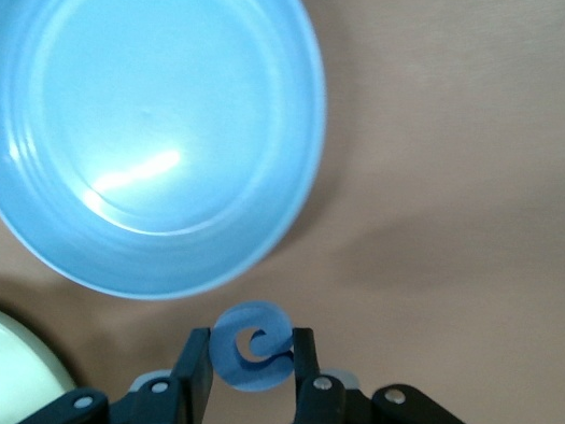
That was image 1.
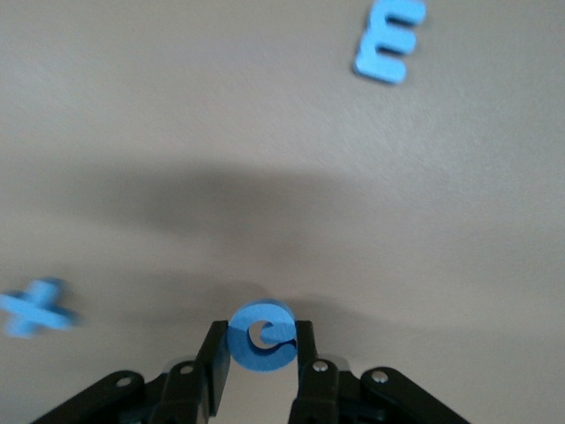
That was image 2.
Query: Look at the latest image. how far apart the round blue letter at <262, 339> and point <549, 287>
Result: approx 14.1 cm
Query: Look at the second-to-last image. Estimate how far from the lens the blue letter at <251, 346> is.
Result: It's about 15.0 cm away.
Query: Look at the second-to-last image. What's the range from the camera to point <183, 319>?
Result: 25.7 cm.
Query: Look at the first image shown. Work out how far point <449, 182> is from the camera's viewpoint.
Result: That's 21.3 cm.
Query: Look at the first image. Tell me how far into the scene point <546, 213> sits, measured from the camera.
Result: Somewhere near 20.7 cm.
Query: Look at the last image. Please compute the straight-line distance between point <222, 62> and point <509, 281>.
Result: Somewhere around 17.2 cm.
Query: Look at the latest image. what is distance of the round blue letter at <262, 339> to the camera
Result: Around 14.7 cm.
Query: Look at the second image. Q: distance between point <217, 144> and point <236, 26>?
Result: Around 5.4 cm.
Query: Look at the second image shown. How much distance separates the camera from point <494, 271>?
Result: About 16.5 cm.
